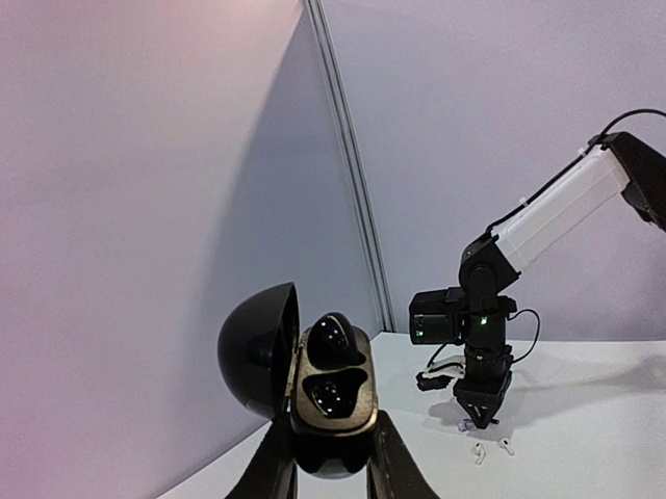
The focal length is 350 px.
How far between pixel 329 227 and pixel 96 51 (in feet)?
1.941

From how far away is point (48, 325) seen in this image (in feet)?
1.153

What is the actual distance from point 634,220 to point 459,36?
1.684ft

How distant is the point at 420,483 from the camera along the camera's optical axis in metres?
0.059

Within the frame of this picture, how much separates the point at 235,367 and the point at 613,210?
72.5 centimetres

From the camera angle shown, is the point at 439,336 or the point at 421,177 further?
the point at 421,177

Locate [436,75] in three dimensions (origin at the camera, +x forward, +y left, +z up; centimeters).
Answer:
(68.7, -23.0, 36.8)

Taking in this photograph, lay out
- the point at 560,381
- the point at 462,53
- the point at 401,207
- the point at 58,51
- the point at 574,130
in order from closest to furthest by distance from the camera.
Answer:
the point at 58,51
the point at 560,381
the point at 574,130
the point at 462,53
the point at 401,207

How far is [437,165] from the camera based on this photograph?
2.464 feet

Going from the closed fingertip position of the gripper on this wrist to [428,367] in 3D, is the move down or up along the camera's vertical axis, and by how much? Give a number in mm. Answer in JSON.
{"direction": "down", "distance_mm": 133}

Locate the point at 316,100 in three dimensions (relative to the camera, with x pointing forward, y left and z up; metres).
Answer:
(0.795, 0.033, 0.343)

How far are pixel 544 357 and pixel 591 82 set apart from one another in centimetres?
53.7

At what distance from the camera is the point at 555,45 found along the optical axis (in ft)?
1.678

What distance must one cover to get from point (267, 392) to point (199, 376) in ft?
1.720

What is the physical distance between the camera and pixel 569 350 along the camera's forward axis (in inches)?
22.41

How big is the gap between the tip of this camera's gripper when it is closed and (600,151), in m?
0.396

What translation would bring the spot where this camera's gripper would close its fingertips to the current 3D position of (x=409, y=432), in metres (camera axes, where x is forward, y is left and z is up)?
(0.409, -0.126, -0.248)

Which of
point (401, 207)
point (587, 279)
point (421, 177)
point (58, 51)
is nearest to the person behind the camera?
point (58, 51)

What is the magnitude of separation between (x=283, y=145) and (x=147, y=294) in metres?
0.401

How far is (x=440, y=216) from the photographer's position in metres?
0.781

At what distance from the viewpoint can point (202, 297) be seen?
1.784 feet

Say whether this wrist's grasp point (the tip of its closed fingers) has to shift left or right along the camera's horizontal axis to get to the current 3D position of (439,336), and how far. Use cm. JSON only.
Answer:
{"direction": "right", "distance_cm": 14.1}

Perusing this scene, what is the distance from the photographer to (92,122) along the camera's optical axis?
40.6 cm

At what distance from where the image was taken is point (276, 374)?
0.255 ft

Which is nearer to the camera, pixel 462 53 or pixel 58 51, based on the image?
pixel 58 51

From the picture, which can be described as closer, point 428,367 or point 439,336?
point 439,336

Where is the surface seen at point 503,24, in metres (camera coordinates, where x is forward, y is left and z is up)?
(0.561, -0.348, 0.444)
